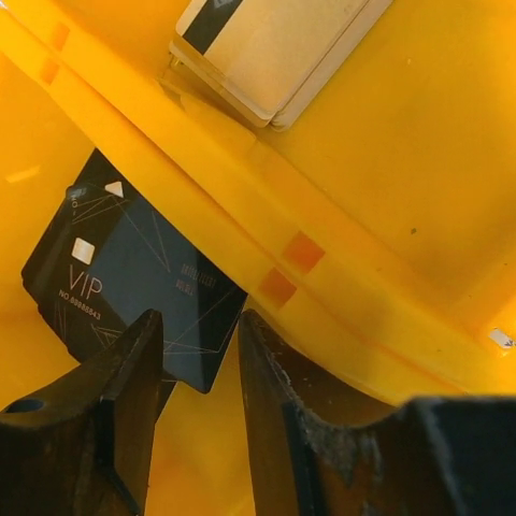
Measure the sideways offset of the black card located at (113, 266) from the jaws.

Around 36 millimeters to the left.

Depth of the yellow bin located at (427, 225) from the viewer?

It's about 150 millimeters away.

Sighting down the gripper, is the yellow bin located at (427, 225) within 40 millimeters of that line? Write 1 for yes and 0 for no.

0

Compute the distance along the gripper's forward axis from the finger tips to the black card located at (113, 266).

About 41 millimeters, forward only.

